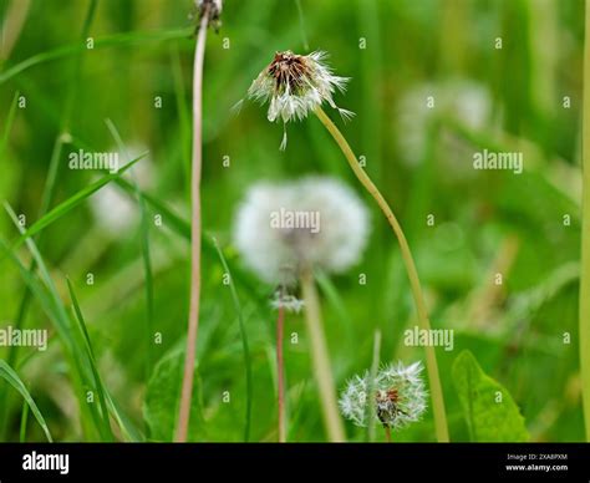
Which is further into the scene, the spot at pixel [548, 355] or the dandelion stem seen at [194, 232]? Return JSON.

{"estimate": "spot at pixel [548, 355]"}

what is distance between the grass blade seen at [145, 254] and the dandelion leaf seen at [486, 403]
(in cm) Return JSON.

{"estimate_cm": 12.2}

Estimate the camera's range to the white dandelion seed seen at [300, 228]. (in cm) Return JSON.

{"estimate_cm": 62.6}

Need depth of the spot at pixel [518, 194] from the camera. (in cm) Return JSON.

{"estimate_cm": 72.2}

depth of the dandelion leaf seen at [486, 403]
(in cm) Return JSON.

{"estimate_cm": 55.7}

When you look at this photo, can you tell me which of the two, the grass blade seen at [145, 254] or the spot at pixel [45, 393], is positioned farther away from the camera that took it? Return JSON.

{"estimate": "spot at pixel [45, 393]"}

Can you tell how far the broad green leaf seen at [171, 400] is from the camera, in cm? Return JSON.

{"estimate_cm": 56.6}

I want to know how far the spot at pixel [365, 415] is from the camera. (in cm) Return JSON.

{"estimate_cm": 53.3}

